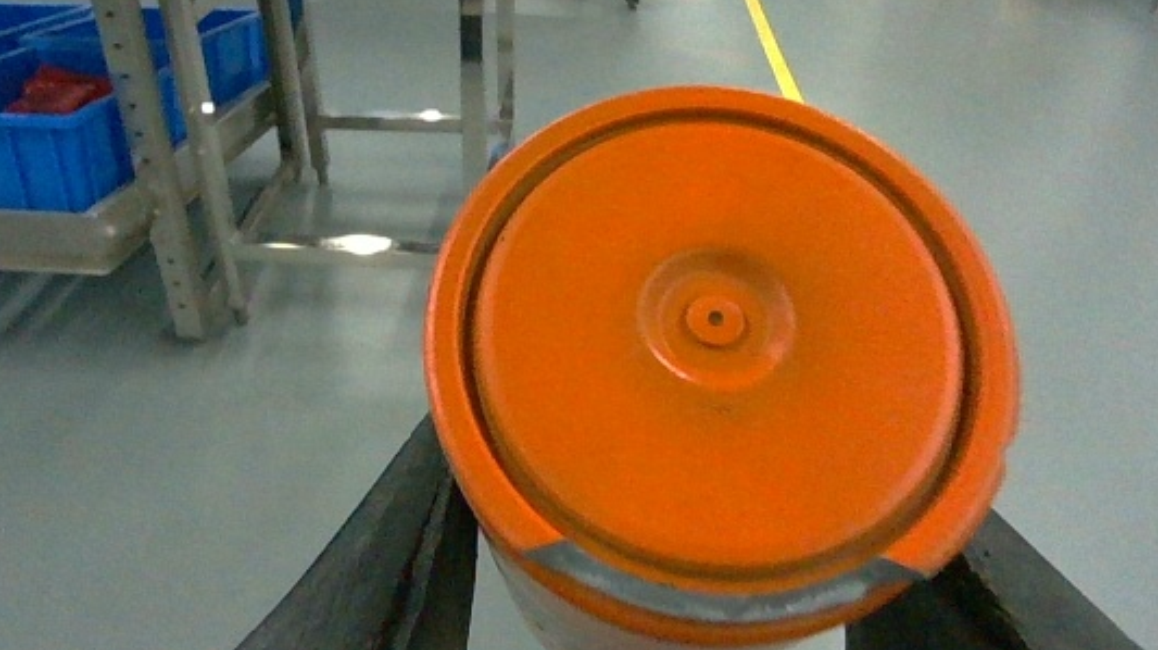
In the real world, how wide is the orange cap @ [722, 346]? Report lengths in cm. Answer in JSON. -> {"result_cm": 4.5}
